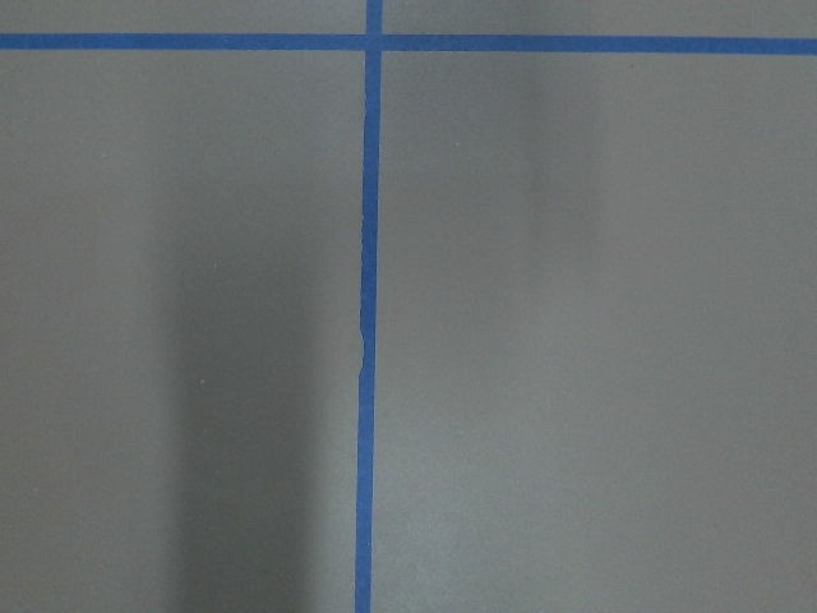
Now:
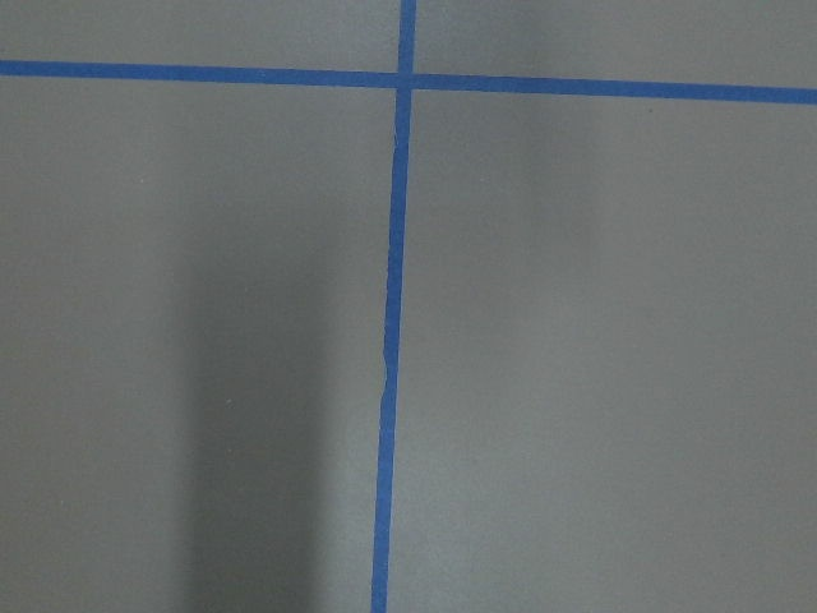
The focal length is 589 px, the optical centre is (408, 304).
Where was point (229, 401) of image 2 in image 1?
[202, 382]
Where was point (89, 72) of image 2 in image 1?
[46, 43]
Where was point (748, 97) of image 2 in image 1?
[735, 49]
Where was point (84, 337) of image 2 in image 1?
[51, 320]
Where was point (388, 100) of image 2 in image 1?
[357, 63]
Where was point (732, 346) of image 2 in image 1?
[722, 311]
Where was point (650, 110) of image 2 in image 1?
[632, 65]
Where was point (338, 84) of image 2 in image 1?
[305, 48]
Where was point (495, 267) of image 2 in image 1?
[474, 235]
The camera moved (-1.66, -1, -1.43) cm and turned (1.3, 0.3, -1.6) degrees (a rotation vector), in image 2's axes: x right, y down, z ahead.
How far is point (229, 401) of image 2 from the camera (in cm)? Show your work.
In image 1: (202, 382)
Lens distortion: small
Corrected for the turn = (202, 382) rotated by (-1.3, -0.3, 1.6) degrees = (196, 390)
Disparity in x = 196 - 229 = -33 px
Pixels from centre = 196 - 408 = -212 px
Depth = (focal length × move right - pixels from centre × move ahead) / disparity = (589 × (-1.66) - (-212) × (-1.43)) / (-33) = (-977.74 - 303.16) / (-33) = -1280.9 / (-33) = 38.8 cm
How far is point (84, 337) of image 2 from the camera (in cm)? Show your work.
In image 1: (51, 320)
Lens distortion: small
Corrected for the turn = (51, 320) rotated by (-1.3, -0.3, 1.6) degrees = (46, 323)
Disparity in x = 46 - 84 = -38 px
Pixels from centre = 46 - 408 = -362 px
Depth = (focal length × move right - pixels from centre × move ahead) / disparity = (589 × (-1.66) - (-362) × (-1.43)) / (-38) = (-977.74 - 517.66) / (-38) = -1495.4 / (-38) = 39.4 cm
